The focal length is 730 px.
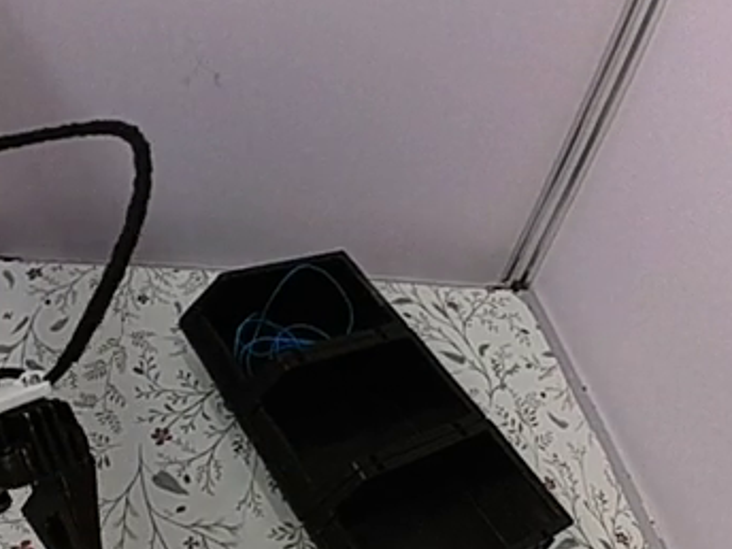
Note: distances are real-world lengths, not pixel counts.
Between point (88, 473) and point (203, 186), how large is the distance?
21.18 inches

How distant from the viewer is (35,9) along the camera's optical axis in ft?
2.045

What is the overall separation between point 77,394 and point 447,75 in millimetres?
507

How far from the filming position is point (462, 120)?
820 mm

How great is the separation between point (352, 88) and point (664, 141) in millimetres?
342

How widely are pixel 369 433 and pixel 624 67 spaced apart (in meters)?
0.504

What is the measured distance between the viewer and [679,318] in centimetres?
69.6

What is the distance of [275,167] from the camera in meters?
0.803

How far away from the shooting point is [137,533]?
524 millimetres

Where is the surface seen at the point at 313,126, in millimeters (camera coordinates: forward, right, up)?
(784, -56, 162)

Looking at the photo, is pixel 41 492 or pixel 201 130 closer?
pixel 41 492

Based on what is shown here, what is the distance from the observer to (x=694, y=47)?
68.9cm

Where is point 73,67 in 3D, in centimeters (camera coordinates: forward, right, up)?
(67.3, -29.2, 21.3)

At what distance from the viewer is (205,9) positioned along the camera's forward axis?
0.671m

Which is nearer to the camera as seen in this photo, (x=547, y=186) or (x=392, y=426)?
(x=392, y=426)

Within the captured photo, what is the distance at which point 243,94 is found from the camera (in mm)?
740

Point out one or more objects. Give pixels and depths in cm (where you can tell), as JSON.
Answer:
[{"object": "blue cable", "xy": [277, 337]}, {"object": "black tray", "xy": [505, 511], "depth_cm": 59.7}]

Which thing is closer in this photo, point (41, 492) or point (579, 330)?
point (41, 492)
